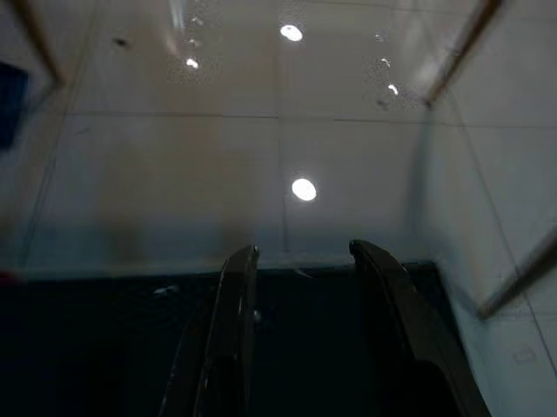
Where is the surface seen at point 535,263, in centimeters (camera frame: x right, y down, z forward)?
(44.8, 10.4, 61.5)

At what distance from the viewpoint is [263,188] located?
0.887 m

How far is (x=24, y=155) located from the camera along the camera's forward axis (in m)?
0.838

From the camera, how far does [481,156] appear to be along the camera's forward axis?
3.351 feet

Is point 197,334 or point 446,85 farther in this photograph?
point 446,85

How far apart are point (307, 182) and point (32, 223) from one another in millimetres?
639

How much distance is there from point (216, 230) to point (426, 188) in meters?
0.555

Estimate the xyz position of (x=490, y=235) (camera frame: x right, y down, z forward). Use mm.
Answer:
(544, 81, 906)

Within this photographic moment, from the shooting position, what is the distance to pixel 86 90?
0.927m

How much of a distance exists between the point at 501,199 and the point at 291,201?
1.906 ft

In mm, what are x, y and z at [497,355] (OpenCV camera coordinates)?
(476, 331, 770)

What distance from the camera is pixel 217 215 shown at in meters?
0.845

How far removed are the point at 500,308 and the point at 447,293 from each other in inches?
4.13

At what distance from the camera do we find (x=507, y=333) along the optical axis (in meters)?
0.794

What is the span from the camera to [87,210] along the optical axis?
818mm

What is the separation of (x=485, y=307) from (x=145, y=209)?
814 millimetres

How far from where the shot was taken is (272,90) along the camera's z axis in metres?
1.014

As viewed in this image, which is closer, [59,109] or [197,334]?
[197,334]

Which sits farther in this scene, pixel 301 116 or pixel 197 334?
pixel 301 116

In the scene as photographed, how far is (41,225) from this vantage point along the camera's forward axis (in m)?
0.785
